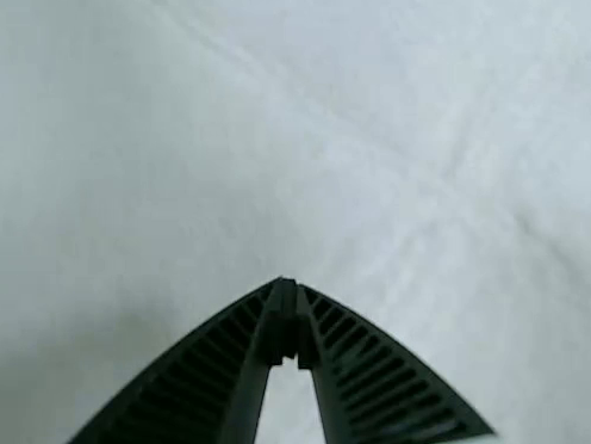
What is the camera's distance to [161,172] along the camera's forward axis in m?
0.17

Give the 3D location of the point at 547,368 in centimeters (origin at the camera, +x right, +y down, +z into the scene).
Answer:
(7.6, 4.4, 15.9)

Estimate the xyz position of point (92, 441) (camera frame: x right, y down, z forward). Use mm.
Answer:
(-30, 33, 83)

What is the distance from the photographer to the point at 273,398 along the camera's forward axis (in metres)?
0.15

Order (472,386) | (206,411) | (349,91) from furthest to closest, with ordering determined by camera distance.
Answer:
(349,91)
(472,386)
(206,411)

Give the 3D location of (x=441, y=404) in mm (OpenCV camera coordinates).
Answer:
(24, 30, 89)

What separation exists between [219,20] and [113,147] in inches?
2.29

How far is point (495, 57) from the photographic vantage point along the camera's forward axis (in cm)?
19.1

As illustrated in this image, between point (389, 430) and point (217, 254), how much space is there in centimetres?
9.2

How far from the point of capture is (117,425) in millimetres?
87

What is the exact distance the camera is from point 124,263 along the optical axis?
16.3cm

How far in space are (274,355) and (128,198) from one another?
0.250ft

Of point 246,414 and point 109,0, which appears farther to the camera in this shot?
point 109,0

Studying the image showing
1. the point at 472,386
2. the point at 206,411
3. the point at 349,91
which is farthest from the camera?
the point at 349,91

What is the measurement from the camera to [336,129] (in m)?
0.18

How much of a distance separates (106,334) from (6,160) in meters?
0.06

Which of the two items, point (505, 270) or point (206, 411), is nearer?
point (206, 411)

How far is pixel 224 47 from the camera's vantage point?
0.19m

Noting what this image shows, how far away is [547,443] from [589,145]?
99 mm

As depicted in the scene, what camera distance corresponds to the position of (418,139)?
0.589ft

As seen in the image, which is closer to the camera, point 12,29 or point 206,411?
point 206,411

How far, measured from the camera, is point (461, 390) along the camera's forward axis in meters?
0.16

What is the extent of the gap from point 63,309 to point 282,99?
0.09 metres
